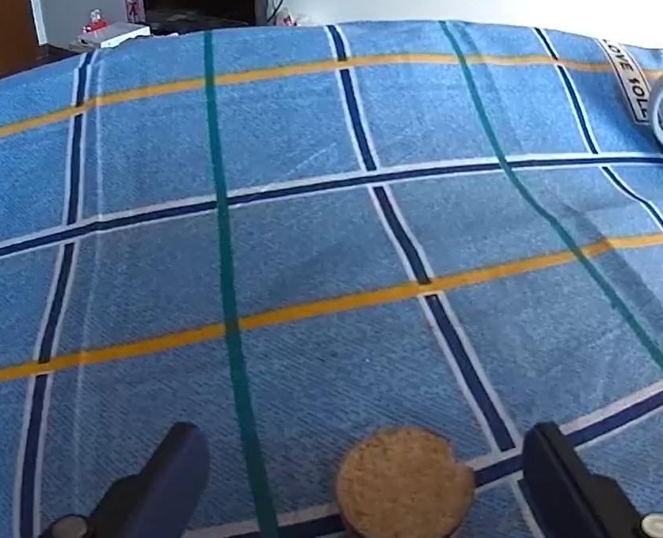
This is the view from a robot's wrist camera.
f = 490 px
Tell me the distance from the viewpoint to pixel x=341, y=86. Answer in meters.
about 0.264 metres
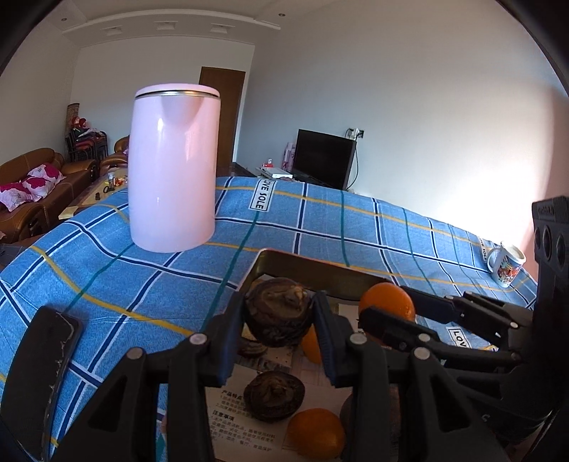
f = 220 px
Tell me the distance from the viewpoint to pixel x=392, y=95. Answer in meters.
about 1.186 metres
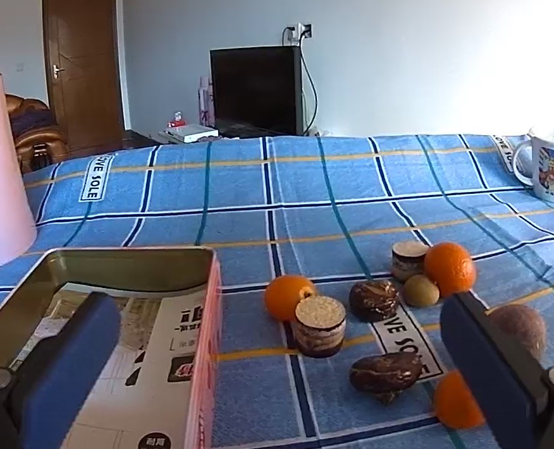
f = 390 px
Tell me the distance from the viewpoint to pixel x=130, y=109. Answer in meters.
about 4.113 metres
